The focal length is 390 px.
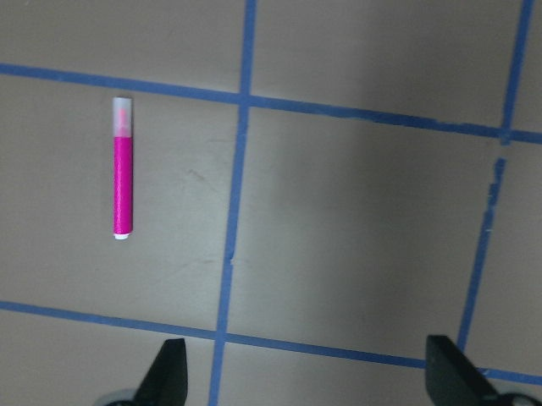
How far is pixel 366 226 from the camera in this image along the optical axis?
1.244 ft

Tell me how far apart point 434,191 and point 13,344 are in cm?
45.6

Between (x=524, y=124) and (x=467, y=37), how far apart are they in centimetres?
9.5

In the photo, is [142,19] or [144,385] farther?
[142,19]

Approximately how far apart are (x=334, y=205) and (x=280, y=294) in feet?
0.343

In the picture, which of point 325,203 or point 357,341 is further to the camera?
point 357,341

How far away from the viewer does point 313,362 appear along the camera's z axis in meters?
0.407

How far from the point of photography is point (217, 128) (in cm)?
36.5

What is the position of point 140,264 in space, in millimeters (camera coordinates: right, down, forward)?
(-133, 60, 392)

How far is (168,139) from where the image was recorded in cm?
36.8

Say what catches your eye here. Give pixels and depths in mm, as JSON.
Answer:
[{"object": "pen", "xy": [123, 169], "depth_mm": 365}]

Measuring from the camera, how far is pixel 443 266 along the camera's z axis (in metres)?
0.385

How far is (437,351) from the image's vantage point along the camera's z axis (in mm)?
134

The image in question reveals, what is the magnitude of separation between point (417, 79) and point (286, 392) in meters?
0.338

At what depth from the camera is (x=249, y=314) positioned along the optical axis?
0.399 m

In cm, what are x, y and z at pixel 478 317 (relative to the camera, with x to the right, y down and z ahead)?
(20.6, 11.4, 39.3)

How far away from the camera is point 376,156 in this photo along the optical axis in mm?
366
